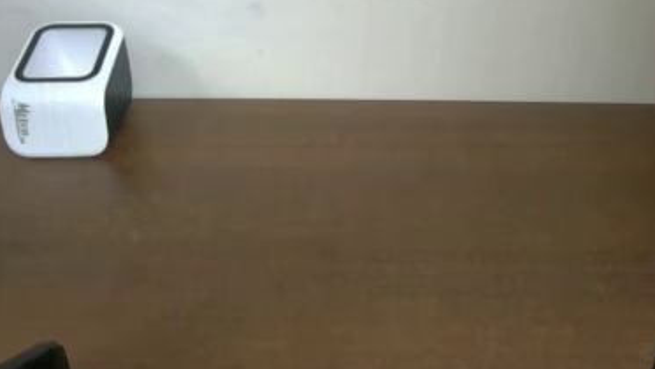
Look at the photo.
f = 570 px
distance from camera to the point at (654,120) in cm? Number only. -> 59.4
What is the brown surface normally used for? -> It looks like a tabletop, which is used for putting things on.
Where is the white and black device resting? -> On the brown surface, next to the pale wall.
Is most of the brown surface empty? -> Yes, most of the brown surface is bare.
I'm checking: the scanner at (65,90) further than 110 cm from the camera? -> No.
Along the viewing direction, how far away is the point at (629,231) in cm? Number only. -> 42.1
